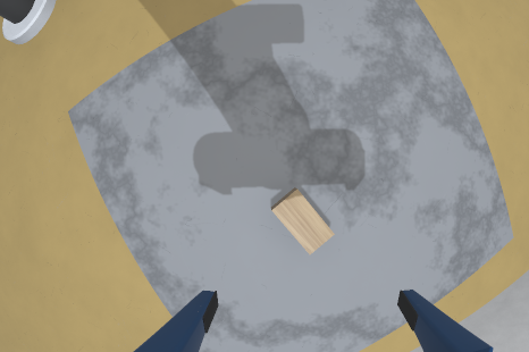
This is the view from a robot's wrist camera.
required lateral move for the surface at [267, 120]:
left
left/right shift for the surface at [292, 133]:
9 mm left
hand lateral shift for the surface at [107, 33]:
206 mm left
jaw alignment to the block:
0 mm left / 8 mm up
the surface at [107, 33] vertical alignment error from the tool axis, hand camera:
200 mm up
